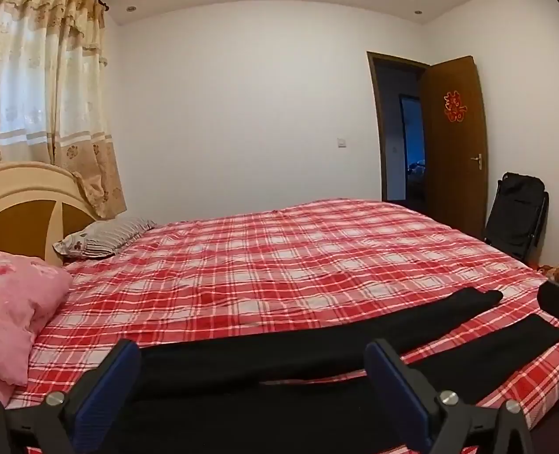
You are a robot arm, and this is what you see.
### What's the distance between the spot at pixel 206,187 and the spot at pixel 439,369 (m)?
2.2

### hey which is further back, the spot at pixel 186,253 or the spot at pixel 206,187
spot at pixel 206,187

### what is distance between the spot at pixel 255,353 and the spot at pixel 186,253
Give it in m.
0.6

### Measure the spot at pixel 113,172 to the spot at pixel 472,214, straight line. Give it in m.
3.1

